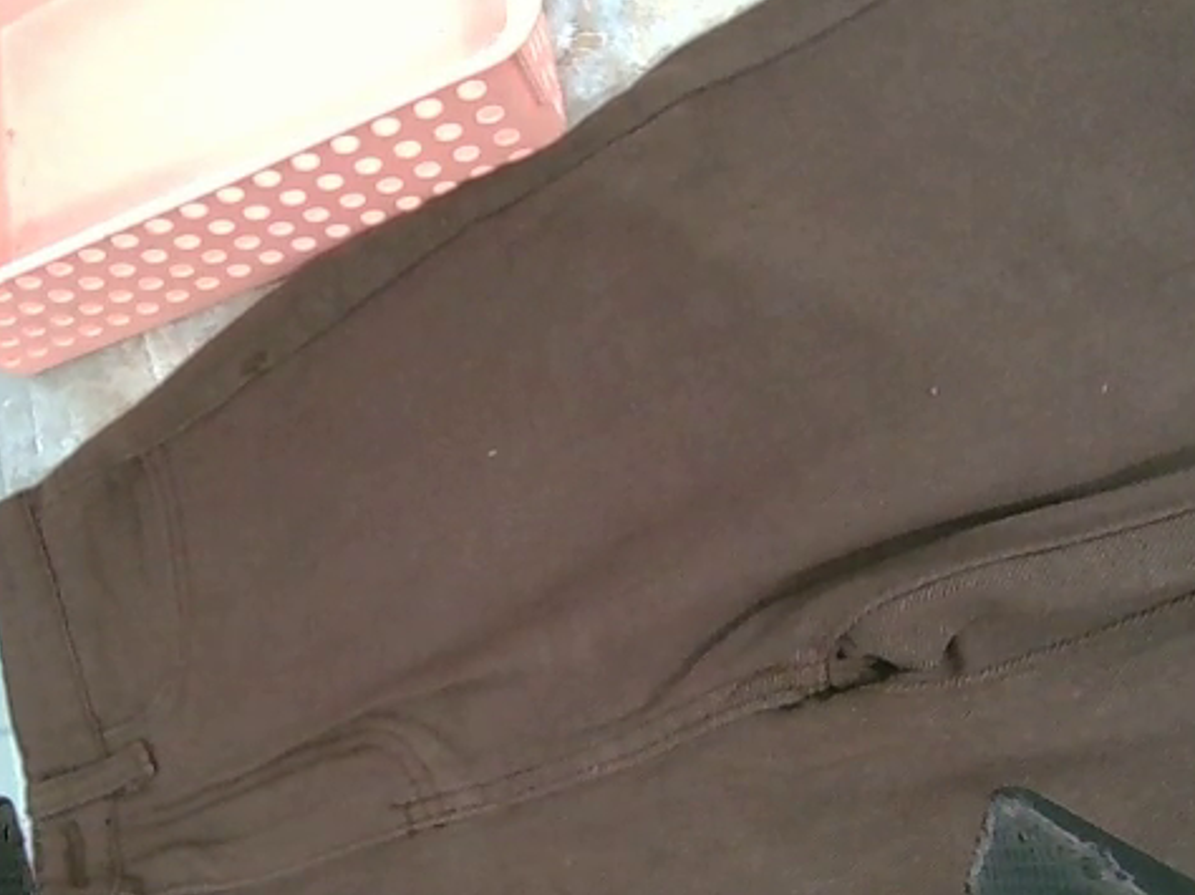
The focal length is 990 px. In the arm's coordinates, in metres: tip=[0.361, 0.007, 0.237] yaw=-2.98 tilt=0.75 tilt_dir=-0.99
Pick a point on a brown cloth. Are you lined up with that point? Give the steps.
Brown cloth: pixel (533, 661)
Going straight down, the gripper lands at: (762, 753)
Error right in the picture ≈ -0.073 m
Error up in the picture ≈ 0.030 m
Picture right, in the arm's axes = (cos(yaw), sin(yaw)) = (cos(-2.98), sin(-2.98)) = (-0.987, -0.161)
Picture up, in the arm's axes = (-sin(yaw), cos(yaw)) = (0.161, -0.987)
Move = error right × picture right + error up × picture up = -0.073 × (-0.987, -0.161) + 0.030 × (0.161, -0.987) = (0.077, -0.018) m
Target = tip + move = (0.361, 0.007) + (0.077, -0.018) = (0.438, -0.011) m
Length of the move = √(0.077² + (-0.018)²) = 0.079 m
Lined up (within 0.02 m)? 0.079 ≥ 0.02, so no
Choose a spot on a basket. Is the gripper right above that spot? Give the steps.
Basket: pixel (175, 94)
Going straight down, the gripper lands at: (762, 753)
Error right in the picture ≈ -0.234 m
Error up in the picture ≈ 0.285 m
Picture right, in the arm's axes = (cos(yaw), sin(yaw)) = (cos(-2.98), sin(-2.98)) = (-0.987, -0.161)
Picture up, in the arm's axes = (-sin(yaw), cos(yaw)) = (0.161, -0.987)
Move = error right × picture right + error up × picture up = -0.234 × (-0.987, -0.161) + 0.285 × (0.161, -0.987) = (0.277, -0.244) m
Target = tip + move = (0.361, 0.007) + (0.277, -0.244) = (0.638, -0.237) m
Length of the move = √(0.277² + (-0.244)²) = 0.369 m
Lined up (within 0.02 m)? 0.369 ≥ 0.02, so no
